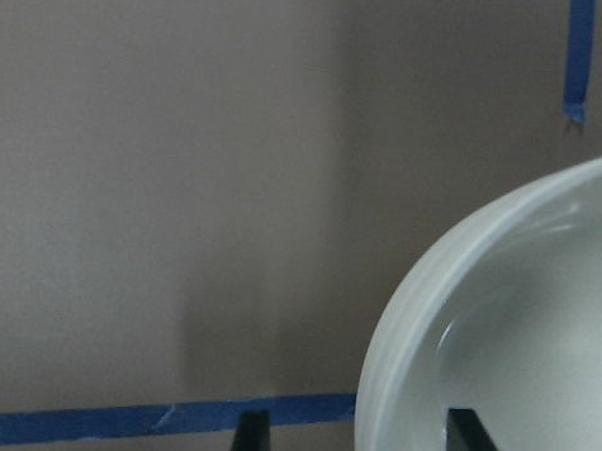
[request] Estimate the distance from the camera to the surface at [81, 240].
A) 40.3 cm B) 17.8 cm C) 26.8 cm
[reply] B) 17.8 cm
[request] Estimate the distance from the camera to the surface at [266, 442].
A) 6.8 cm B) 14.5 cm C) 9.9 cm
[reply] B) 14.5 cm
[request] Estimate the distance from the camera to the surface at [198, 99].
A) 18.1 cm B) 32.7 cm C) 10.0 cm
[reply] A) 18.1 cm
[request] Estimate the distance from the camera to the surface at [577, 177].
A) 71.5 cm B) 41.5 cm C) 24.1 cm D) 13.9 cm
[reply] D) 13.9 cm
